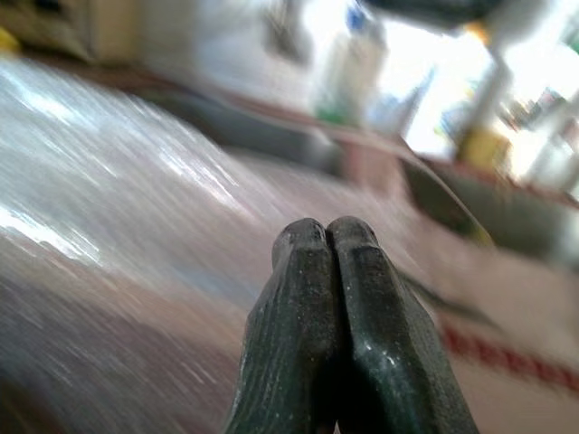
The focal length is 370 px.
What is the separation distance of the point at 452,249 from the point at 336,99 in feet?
1.354

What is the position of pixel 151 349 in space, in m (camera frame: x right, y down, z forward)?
(-0.102, 0.103, 0.271)

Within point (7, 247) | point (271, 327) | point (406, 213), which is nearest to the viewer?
point (271, 327)

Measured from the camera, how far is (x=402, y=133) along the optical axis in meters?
0.727

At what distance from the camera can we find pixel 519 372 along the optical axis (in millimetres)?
243

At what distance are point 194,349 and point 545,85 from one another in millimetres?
722

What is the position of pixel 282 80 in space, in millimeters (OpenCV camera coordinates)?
(-12, -271, 756)

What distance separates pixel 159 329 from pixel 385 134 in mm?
571

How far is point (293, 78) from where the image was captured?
2.461 ft

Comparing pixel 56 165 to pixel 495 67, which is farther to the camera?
pixel 495 67

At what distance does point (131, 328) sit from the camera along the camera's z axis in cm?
26.3

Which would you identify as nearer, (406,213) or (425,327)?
(425,327)

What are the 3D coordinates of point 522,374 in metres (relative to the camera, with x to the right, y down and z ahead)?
(0.157, 0.109, 0.242)

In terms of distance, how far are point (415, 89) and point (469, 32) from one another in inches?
4.73

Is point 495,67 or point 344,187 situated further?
point 495,67

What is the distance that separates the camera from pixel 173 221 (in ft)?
0.851

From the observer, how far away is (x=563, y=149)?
25.56 inches

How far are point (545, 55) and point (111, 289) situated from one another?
790mm

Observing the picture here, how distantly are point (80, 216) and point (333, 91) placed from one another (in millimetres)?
542

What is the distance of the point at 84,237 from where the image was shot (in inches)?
9.51

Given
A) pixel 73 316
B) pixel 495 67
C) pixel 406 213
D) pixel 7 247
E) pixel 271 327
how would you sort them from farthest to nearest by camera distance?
pixel 495 67
pixel 406 213
pixel 73 316
pixel 7 247
pixel 271 327

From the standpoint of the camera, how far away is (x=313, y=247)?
0.074 metres

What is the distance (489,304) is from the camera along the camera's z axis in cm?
30.0
